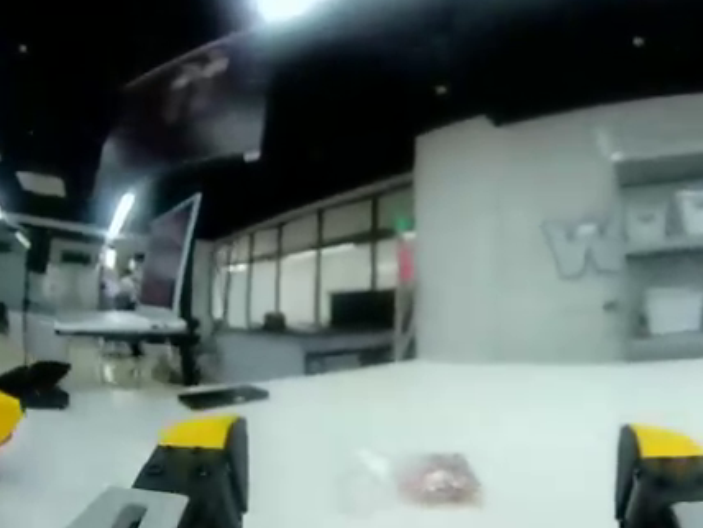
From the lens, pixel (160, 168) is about 0.67 metres away.
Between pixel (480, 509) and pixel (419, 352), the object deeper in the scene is pixel (419, 352).
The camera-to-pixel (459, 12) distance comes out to 1.71 metres.
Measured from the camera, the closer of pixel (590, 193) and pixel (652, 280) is pixel (652, 280).
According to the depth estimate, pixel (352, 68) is 2.43 metres from the camera.
